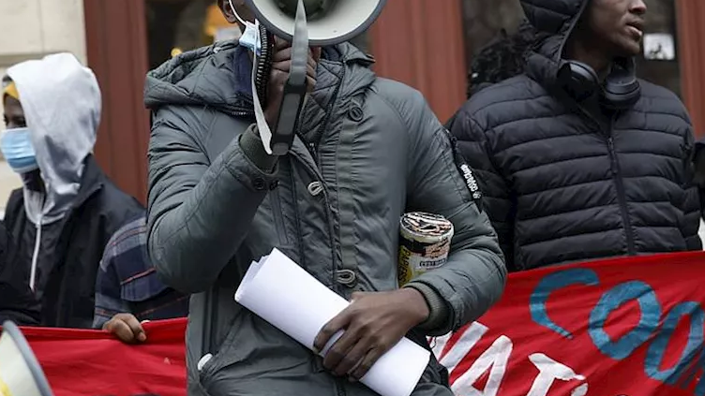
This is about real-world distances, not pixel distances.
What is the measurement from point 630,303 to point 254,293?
204 centimetres

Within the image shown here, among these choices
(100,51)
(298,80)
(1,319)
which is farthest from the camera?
(100,51)

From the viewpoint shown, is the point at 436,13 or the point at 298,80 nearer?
the point at 298,80

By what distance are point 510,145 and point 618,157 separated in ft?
1.11

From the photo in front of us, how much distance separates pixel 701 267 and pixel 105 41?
423 centimetres

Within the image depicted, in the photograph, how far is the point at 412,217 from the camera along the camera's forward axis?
4.13 meters

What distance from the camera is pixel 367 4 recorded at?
3.91 metres

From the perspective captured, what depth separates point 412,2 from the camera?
9117mm

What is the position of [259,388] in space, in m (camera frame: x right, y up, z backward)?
(-0.20, -0.41, -3.91)

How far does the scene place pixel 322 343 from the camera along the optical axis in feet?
12.7

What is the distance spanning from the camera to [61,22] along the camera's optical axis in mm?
8657

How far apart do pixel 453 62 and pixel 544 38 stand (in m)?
3.37

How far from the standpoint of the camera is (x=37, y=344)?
538cm

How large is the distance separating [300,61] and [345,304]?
23.0 inches

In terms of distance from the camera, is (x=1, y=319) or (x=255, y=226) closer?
(x=255, y=226)

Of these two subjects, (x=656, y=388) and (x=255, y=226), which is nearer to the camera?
(x=255, y=226)

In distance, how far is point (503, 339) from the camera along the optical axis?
5615 millimetres

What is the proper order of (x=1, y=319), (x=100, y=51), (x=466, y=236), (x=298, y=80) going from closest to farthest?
(x=298, y=80) → (x=466, y=236) → (x=1, y=319) → (x=100, y=51)

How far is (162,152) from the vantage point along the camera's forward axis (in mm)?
4130

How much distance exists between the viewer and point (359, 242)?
401 centimetres

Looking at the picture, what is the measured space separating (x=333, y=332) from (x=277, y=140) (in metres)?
0.46

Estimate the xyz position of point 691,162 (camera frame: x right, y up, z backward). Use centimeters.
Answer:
(107, 11, -578)

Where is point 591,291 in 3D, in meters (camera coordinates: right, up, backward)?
(0.73, -0.29, -5.59)
